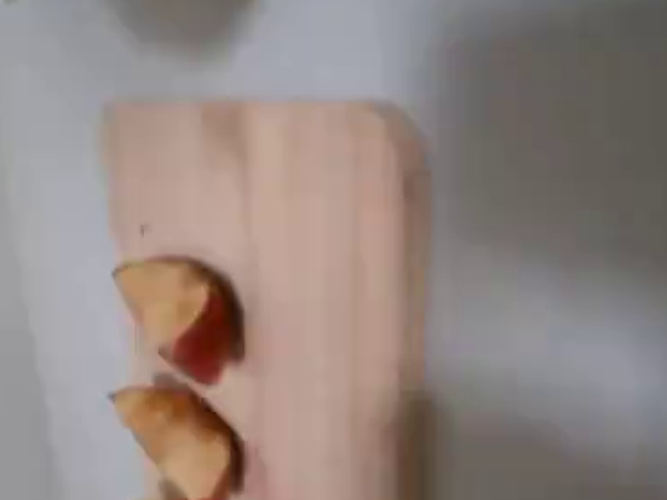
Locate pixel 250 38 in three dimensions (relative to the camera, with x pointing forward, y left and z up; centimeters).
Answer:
(18.2, 2.3, 5.8)

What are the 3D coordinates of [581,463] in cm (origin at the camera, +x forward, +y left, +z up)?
(13.0, -5.1, -4.4)

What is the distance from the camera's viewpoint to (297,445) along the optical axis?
0.198m

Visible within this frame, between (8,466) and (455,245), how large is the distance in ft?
1.627

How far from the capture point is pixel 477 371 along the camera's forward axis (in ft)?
0.475

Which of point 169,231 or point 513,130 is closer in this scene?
point 513,130

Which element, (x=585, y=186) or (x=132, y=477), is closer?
(x=585, y=186)

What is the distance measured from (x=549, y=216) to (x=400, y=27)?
52 millimetres

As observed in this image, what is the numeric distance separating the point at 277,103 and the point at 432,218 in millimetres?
56

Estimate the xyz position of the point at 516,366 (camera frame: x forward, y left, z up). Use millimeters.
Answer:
(137, -39, -25)

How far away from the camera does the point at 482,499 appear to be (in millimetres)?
150

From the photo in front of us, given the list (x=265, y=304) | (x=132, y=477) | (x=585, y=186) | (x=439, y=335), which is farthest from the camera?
(x=132, y=477)

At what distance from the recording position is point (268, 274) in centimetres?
19.0

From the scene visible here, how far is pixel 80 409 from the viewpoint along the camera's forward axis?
0.414m

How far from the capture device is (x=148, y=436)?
235 millimetres

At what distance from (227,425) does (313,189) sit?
4.24 inches

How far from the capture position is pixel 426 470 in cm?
16.2

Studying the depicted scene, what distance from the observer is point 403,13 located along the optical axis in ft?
0.466

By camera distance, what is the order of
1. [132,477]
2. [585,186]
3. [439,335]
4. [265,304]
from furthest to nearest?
[132,477]
[265,304]
[439,335]
[585,186]

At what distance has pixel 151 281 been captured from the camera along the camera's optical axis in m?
0.215

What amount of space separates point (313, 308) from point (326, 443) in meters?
0.043

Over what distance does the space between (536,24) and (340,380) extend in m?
0.099

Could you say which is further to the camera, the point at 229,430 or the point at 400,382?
the point at 229,430
